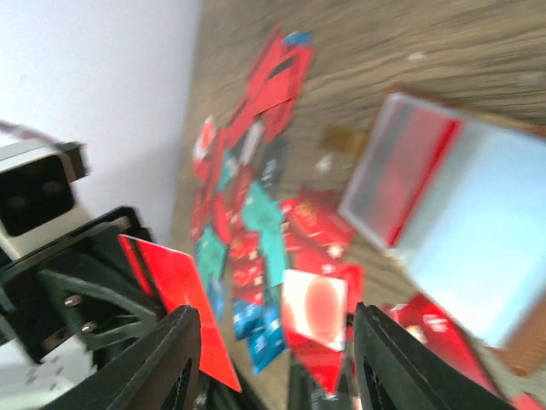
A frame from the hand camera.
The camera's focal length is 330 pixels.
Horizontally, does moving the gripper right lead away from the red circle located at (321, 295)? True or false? false
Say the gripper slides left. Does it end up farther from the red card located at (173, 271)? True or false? false
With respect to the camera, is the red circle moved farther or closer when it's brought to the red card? closer
